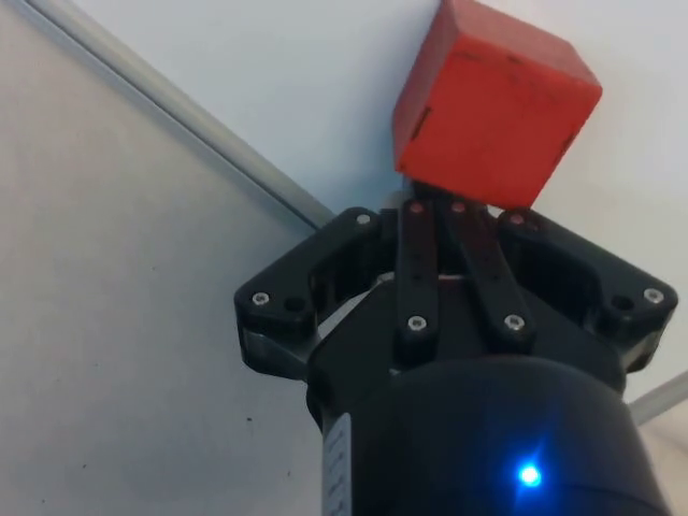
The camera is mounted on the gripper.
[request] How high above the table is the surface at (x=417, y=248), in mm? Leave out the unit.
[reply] 112
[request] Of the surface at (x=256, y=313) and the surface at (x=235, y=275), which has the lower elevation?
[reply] surface at (x=235, y=275)
